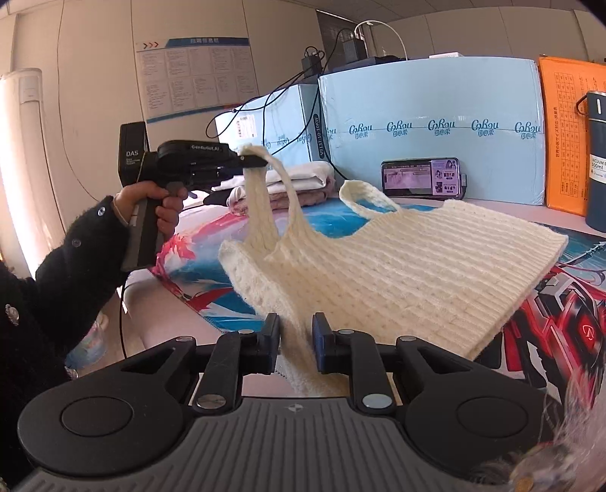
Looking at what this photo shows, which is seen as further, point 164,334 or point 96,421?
point 164,334

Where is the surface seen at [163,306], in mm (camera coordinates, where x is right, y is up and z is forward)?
(-143, -60, 282)

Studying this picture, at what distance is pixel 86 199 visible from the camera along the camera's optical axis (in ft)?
5.534

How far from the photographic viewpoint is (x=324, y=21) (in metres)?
2.934

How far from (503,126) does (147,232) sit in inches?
23.01

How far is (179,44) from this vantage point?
1877 mm

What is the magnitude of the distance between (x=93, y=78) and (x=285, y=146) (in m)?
2.045

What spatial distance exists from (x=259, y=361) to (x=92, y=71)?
2548 mm

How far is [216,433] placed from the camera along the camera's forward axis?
0.150 ft

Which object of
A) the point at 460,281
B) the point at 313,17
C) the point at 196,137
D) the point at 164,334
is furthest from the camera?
the point at 313,17

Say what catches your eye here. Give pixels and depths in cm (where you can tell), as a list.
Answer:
- phone [422, 177]: 49.5 cm
- dark blue flask [596, 162]
- cream knitted vest [398, 260]: 26.0 cm
- colourful printed mat [560, 314]
- orange box [564, 136]

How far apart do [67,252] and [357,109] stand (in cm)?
57.3

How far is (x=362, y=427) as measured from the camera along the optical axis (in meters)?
0.048

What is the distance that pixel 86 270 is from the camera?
0.265 meters

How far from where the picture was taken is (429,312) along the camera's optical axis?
184 millimetres

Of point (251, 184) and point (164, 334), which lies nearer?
point (164, 334)

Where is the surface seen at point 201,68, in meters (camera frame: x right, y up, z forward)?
(-0.854, 1.687, 2.102)

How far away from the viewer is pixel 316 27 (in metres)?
2.865
